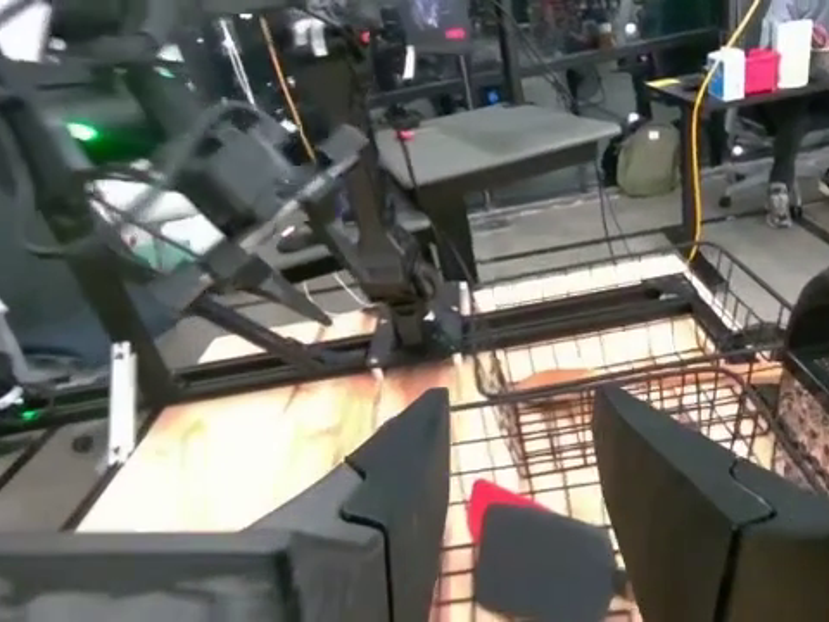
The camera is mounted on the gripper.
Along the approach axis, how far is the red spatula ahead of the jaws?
I'd say 0.281 m.
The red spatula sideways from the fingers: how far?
Just about 0.003 m to the left.
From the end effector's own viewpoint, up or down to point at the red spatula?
Down in the wrist-cam view.
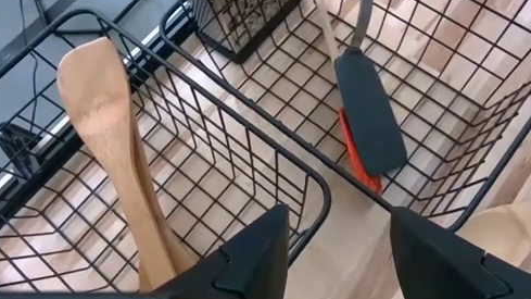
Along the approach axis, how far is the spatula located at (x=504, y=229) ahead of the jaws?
I'd say 0.204 m.
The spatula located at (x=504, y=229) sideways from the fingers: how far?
Just about 0.182 m to the right.
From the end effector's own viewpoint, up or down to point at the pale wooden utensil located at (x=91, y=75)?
Up in the wrist-cam view.
